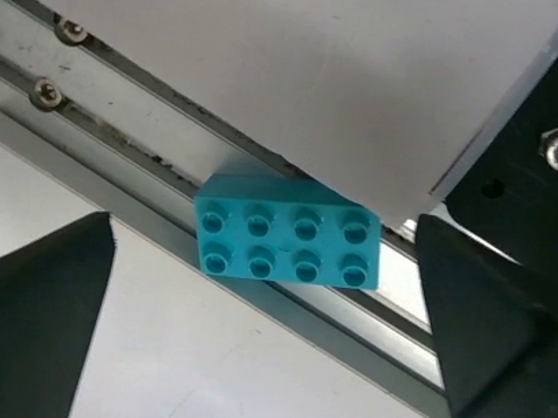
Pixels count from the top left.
Is the rounded teal plastic brick seen at <266, 229> on the gripper's line, within 11 mm?
No.
Along the approach vector, what's the offset from the TCP to the rounded teal plastic brick seen at <266, 229>? Roughly is fine.
Around 17 mm.
